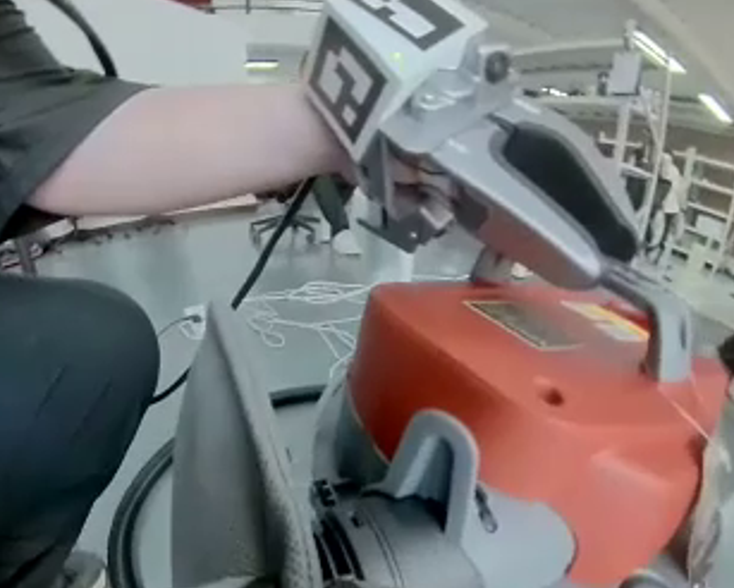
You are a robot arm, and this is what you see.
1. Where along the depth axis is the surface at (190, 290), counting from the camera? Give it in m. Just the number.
1.462
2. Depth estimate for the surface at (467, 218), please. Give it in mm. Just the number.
210
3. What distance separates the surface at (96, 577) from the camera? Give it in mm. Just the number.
306
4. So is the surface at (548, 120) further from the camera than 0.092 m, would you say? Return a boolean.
True
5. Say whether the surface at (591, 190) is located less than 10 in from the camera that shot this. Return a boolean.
True
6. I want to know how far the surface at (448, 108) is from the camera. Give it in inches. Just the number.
7.7
